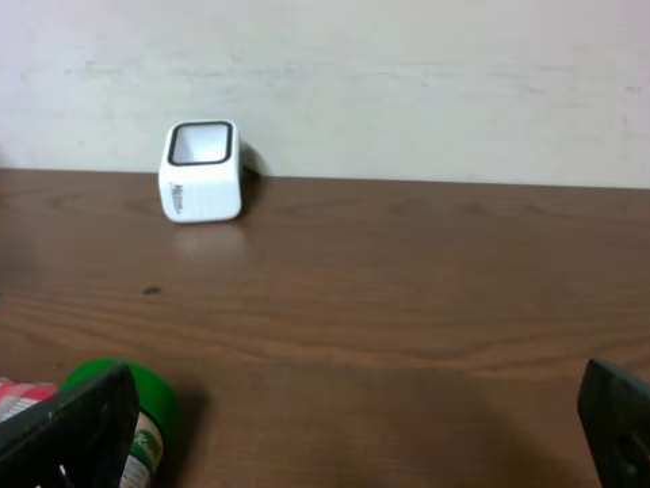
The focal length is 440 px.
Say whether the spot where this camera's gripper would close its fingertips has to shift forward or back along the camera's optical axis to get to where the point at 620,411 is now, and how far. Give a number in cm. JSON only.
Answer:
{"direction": "back", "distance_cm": 1.7}

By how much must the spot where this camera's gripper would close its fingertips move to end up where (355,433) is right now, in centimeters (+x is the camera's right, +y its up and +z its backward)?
(1.4, -8.4, -17.9)

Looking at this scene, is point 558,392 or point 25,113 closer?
point 558,392

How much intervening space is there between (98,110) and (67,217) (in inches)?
6.76

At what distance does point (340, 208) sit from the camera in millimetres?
541

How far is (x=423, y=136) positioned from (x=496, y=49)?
0.132 m

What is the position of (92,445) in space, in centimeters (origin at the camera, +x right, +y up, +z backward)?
(-4.1, -3.6, -8.1)

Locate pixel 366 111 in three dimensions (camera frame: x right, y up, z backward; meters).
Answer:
(0.054, 0.171, -0.564)

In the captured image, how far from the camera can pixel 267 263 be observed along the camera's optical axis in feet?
1.453

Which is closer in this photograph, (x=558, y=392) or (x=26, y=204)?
(x=558, y=392)

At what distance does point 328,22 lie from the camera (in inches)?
20.33

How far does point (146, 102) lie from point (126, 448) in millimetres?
600

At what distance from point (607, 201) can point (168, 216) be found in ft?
1.758

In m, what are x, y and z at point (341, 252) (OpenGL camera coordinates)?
(0.018, -0.009, -0.455)

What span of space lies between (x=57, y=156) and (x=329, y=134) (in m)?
0.412

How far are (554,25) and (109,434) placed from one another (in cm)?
57.0

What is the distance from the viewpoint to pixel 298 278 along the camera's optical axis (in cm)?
41.8

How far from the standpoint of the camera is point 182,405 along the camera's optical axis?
11.77 inches

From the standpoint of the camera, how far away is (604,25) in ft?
1.538

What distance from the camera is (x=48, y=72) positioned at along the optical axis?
607 mm

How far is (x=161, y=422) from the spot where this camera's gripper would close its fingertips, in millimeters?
184

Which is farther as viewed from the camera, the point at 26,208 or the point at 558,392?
the point at 26,208

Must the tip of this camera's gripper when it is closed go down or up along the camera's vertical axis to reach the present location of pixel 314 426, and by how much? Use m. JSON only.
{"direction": "down", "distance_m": 0.081}

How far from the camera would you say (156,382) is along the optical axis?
251mm

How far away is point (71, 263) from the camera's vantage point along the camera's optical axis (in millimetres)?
457

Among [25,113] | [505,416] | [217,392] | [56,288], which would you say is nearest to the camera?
[505,416]

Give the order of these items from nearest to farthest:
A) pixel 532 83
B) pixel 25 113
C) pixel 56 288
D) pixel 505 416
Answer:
pixel 505 416 < pixel 56 288 < pixel 532 83 < pixel 25 113
